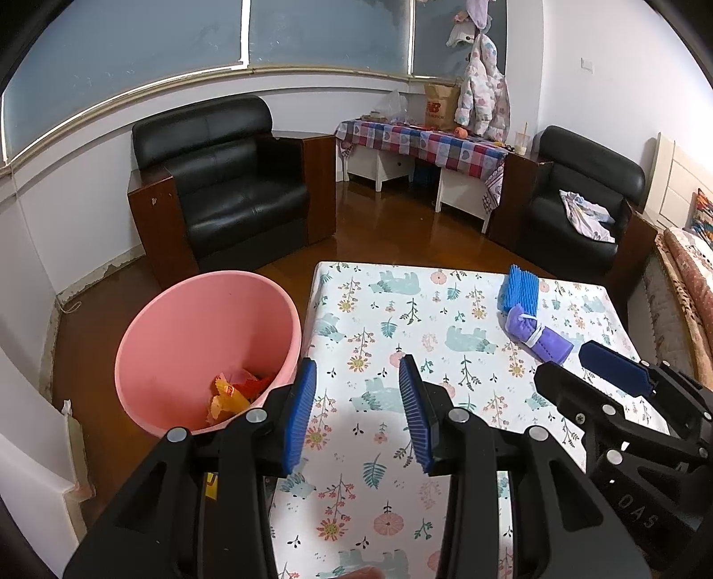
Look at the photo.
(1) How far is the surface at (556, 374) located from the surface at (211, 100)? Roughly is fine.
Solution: 1788 millimetres.
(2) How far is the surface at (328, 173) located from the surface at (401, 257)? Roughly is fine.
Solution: 534 millimetres.
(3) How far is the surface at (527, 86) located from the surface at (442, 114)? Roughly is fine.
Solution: 697 millimetres.
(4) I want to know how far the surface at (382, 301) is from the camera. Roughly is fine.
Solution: 349 millimetres.
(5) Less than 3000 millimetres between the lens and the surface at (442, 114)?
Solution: Yes.
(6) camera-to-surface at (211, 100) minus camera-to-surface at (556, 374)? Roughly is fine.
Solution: 1009 millimetres.
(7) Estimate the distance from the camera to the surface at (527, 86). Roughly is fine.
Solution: 1201 millimetres.
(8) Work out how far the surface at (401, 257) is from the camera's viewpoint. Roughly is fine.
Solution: 1325 millimetres.
